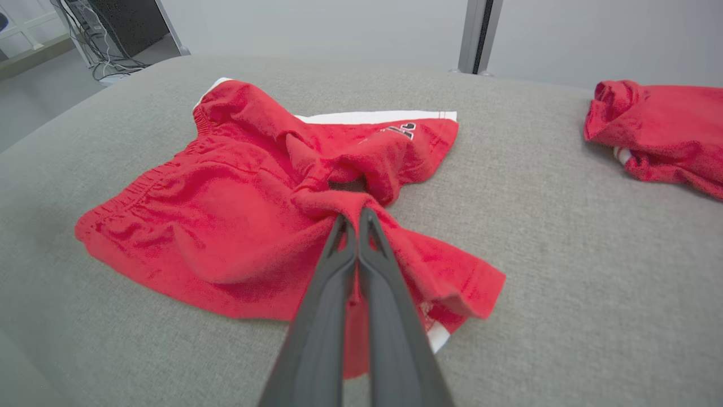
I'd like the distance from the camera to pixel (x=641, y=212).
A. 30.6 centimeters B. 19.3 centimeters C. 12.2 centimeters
B
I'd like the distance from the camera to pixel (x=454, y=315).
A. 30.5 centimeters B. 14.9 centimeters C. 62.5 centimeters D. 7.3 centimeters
B
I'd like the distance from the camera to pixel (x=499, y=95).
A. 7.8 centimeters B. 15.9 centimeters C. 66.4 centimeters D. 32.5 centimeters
D
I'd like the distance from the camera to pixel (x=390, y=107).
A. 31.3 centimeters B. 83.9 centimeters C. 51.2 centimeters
A
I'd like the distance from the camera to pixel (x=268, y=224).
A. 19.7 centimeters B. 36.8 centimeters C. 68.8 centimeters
A
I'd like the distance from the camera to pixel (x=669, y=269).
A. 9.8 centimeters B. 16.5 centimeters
B
